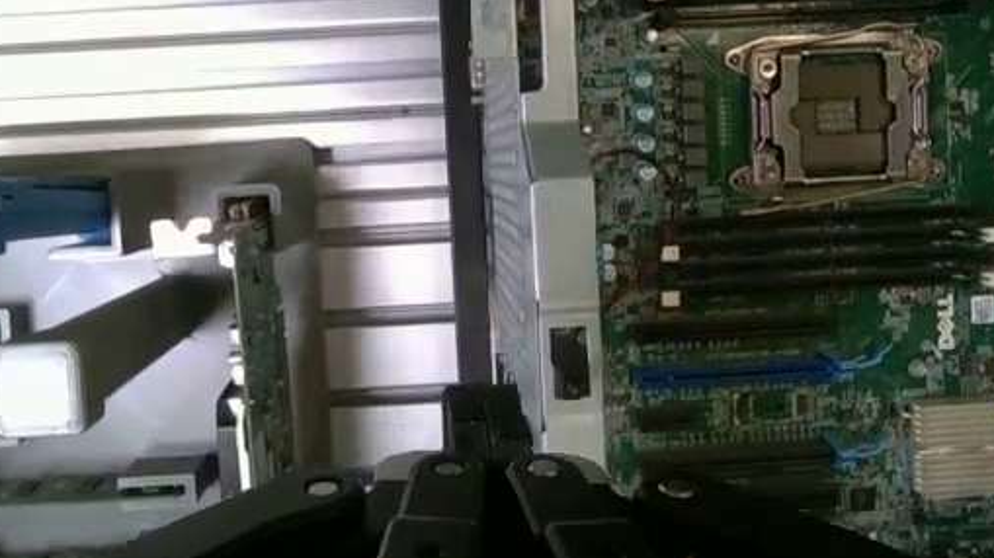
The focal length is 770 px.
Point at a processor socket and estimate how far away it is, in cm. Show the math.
Pixel: (838, 102)
Opposite edges: (753, 117), (926, 103)
Span in the image = √((926 − 753)² + (117 − 103)²) = 174 px
Actual span ≈ 8.1 cm
Depth = focal length × actual span ÷ span in the image = 770 × 8.1 ÷ 174 = 35.8 cm
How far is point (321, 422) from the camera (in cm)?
37.4
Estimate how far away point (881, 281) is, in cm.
35.6
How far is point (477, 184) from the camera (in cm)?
35.6
